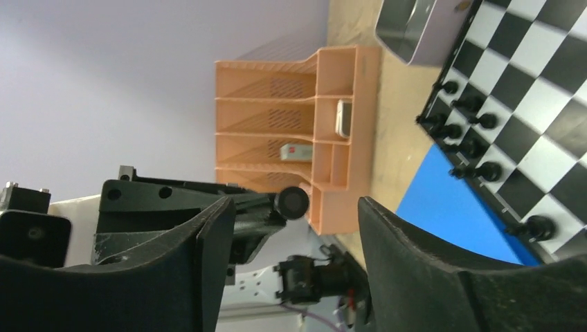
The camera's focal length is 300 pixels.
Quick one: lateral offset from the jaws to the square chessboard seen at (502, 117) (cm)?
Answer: 17.7 cm to the right
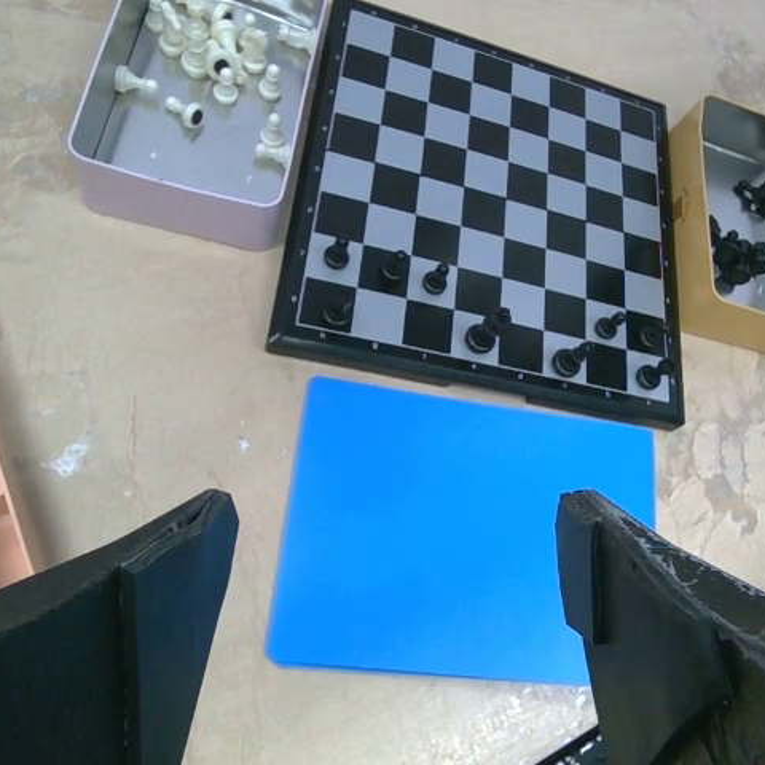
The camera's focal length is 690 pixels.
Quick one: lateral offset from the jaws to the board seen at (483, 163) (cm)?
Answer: 3.8 cm to the right
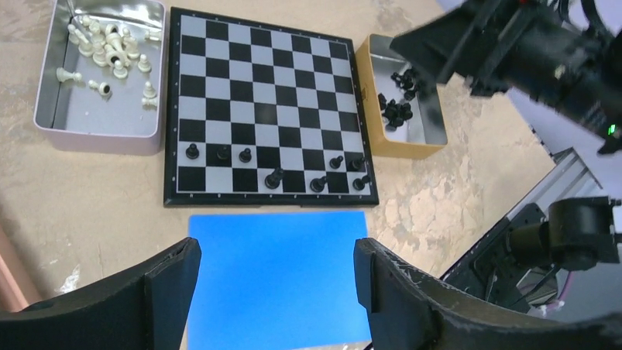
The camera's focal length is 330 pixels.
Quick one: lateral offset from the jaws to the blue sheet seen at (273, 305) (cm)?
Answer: 2.1 cm to the left
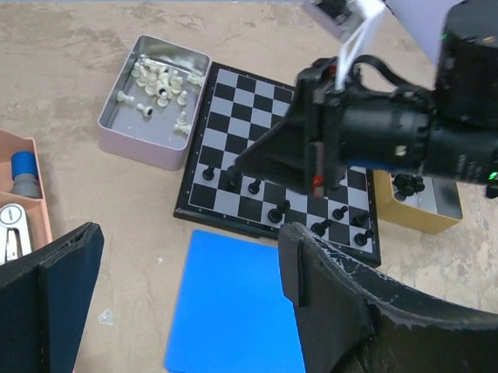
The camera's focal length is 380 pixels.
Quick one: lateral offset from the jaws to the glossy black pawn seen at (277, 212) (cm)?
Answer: 9.0 cm to the right
